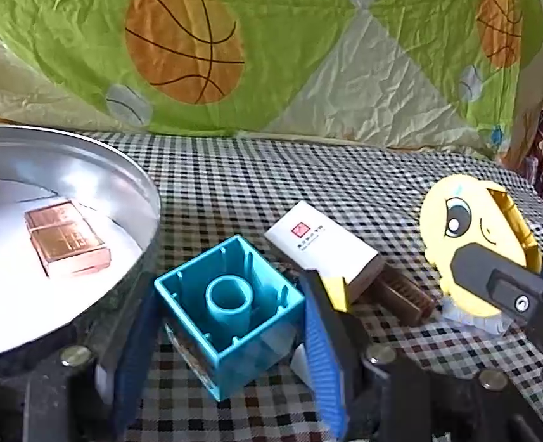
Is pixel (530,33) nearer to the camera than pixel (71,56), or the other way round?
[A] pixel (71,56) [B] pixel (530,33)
A

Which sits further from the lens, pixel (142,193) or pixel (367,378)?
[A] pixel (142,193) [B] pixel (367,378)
A

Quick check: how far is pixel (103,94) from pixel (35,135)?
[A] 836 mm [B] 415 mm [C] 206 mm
C

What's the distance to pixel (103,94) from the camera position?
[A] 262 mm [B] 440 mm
B

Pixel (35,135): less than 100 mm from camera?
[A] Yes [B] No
B

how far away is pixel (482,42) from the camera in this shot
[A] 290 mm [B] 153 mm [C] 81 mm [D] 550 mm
D

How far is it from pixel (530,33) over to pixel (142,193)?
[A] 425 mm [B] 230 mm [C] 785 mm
C

